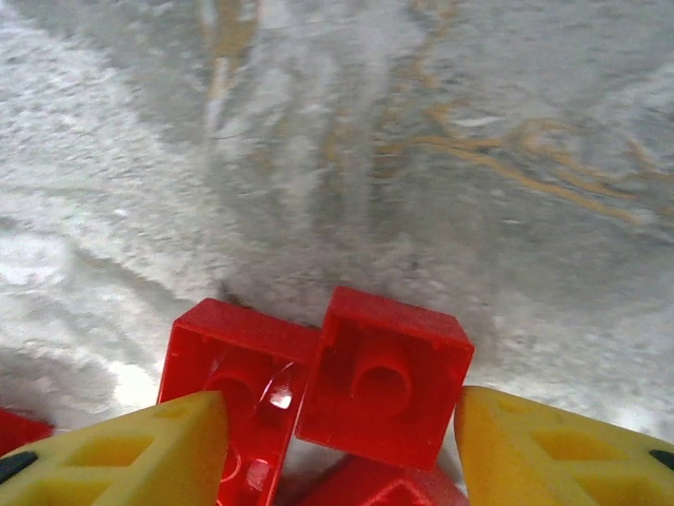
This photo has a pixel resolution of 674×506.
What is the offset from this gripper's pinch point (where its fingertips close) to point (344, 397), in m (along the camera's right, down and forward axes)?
(0.000, -0.002, 0.001)

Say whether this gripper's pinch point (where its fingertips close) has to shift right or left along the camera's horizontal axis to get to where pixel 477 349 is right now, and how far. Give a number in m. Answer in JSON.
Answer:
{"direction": "right", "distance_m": 0.036}

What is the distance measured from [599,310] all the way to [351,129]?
3.07 inches

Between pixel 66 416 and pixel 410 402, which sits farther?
pixel 66 416

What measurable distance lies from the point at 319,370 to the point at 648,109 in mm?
98

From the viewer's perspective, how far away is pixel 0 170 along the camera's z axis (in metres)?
0.110

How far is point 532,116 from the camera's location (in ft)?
0.319

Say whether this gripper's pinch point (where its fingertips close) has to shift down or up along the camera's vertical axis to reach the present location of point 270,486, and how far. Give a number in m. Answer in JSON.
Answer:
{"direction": "down", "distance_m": 0.023}

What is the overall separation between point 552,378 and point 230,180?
0.326ft

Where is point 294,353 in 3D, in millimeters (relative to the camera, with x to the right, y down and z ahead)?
(-10, 23, 94)

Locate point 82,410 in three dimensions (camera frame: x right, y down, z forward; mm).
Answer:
(-76, 47, 121)

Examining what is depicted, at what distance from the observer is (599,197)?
9.9cm

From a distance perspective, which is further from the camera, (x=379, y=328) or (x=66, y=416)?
(x=66, y=416)

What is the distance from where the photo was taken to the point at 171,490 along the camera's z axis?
0.212 ft

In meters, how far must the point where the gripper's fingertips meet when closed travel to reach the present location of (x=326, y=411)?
0.004

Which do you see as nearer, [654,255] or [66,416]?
[654,255]

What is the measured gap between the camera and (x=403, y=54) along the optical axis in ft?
0.319

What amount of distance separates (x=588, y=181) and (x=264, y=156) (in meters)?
0.080

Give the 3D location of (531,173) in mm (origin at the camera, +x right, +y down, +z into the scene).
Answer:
(47, -20, 100)

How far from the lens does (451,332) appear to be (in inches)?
3.67

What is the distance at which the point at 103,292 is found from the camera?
0.114 m

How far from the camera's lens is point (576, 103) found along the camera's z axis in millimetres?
96

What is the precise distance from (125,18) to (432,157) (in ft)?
0.272

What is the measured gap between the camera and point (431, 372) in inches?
3.68

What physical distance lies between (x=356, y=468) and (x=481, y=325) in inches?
2.10
